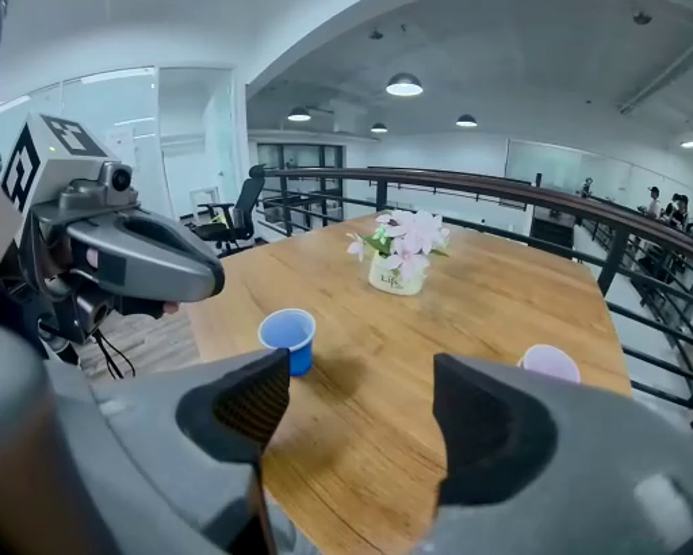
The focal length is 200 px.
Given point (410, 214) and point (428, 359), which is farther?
point (410, 214)

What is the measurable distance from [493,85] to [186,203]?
7252mm

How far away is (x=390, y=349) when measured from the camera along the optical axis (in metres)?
0.324

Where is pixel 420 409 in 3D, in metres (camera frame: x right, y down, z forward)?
(0.093, 0.174, 0.238)

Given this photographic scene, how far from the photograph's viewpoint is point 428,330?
353 millimetres

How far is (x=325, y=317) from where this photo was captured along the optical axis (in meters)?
0.393

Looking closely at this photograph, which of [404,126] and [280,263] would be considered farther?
[404,126]

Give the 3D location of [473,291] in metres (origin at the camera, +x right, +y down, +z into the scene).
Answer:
(0.299, 0.040, 0.440)

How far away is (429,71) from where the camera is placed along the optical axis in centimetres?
279.7

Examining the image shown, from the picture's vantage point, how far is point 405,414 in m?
0.234

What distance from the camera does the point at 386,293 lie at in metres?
0.454

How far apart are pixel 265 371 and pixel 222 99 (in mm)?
3539

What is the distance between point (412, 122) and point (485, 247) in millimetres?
6211

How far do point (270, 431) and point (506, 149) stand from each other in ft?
21.028

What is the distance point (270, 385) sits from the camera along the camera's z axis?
7.3cm

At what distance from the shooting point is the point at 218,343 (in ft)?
1.094

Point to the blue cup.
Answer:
(288, 339)

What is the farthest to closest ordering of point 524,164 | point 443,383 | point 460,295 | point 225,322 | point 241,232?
point 524,164 > point 241,232 > point 460,295 > point 225,322 > point 443,383
